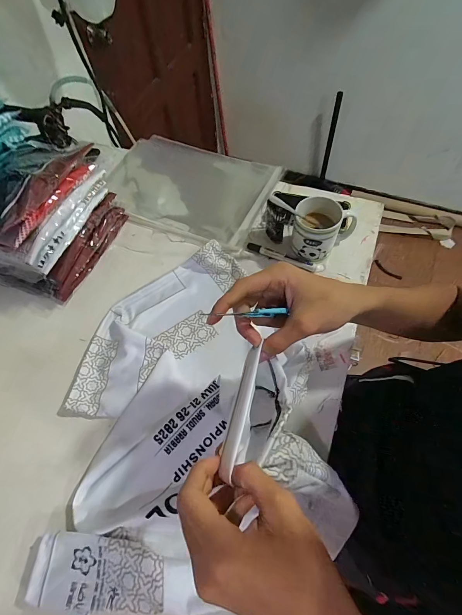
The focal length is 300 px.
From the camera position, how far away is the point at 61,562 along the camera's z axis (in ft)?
1.21

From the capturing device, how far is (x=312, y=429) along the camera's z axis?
448 millimetres

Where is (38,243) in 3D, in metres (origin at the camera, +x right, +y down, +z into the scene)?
(-0.318, -0.106, 0.495)

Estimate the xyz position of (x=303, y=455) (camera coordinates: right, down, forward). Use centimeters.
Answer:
(7.5, 15.4, 31.2)

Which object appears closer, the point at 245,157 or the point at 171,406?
the point at 171,406

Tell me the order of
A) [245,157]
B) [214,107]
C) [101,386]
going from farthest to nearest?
[245,157], [214,107], [101,386]

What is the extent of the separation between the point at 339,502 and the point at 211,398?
208 millimetres

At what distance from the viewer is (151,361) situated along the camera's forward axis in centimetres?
50.7

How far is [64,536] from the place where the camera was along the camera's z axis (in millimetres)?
378

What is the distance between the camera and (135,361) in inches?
19.84

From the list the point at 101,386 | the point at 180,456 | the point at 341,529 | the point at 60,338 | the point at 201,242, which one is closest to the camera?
the point at 341,529

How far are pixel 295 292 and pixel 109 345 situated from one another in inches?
15.01

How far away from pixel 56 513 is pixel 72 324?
11.66 inches

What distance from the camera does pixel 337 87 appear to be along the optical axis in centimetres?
136.9

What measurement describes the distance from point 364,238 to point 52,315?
0.62 m

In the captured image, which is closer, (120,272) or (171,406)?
(171,406)

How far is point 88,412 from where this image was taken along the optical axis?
1.535ft

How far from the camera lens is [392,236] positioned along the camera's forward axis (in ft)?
5.35

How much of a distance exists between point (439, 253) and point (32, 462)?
1905mm

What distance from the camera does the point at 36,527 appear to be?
0.41m

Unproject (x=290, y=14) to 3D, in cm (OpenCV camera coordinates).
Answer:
(17.1, -84.7, 86.5)

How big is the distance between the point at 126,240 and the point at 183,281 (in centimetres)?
16.5

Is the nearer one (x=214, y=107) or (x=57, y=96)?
(x=57, y=96)
